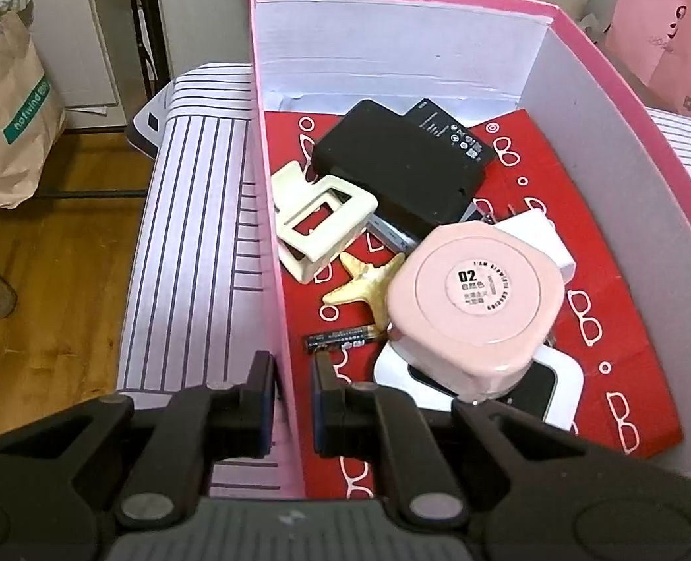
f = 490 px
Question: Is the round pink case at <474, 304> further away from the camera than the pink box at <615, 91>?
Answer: no

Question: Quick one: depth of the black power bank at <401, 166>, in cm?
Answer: ~26.7 cm

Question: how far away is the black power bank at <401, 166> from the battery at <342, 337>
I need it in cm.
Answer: ~10.1 cm

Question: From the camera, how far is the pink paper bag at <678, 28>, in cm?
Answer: ~71.0 cm

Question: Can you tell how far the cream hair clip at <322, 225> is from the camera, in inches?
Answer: ~9.6 in

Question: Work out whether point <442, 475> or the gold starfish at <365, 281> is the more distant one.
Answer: the gold starfish at <365, 281>

